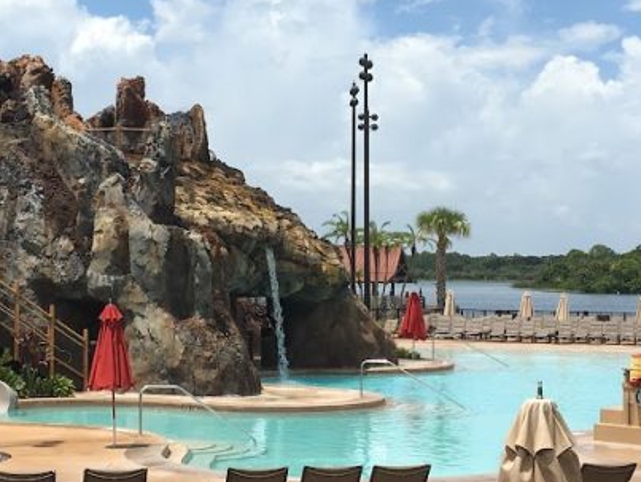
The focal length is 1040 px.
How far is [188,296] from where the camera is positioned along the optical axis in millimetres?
26499

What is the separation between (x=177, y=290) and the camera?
86.5 feet

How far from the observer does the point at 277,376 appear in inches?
1285

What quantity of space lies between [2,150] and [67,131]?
3507 mm

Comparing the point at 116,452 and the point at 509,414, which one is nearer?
the point at 116,452

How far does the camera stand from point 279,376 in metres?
32.6

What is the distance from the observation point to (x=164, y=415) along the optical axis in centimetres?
2227

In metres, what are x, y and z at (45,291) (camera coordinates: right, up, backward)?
(-7.23, -1.34, -27.11)

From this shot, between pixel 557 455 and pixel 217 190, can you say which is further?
pixel 217 190

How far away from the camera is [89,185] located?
27.2 m

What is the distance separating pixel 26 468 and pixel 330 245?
67.2 feet

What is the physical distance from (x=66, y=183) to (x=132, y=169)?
1843 millimetres

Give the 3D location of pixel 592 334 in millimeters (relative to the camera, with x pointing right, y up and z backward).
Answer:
(12123, -4182, -46640)

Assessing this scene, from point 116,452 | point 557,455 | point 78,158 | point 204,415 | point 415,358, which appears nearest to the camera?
point 557,455

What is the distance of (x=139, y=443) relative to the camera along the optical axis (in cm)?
1652

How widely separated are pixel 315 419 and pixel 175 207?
8.79 metres

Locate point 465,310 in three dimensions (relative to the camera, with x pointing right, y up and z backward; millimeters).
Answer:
(8015, -3877, -57795)

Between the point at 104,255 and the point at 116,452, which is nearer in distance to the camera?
the point at 116,452

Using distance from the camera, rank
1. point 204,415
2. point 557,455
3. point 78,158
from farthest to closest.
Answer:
point 78,158 > point 204,415 > point 557,455

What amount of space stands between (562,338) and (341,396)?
2255 centimetres

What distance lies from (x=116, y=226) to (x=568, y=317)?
31269mm

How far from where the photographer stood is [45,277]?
26.9 meters

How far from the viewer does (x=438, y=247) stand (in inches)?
2680
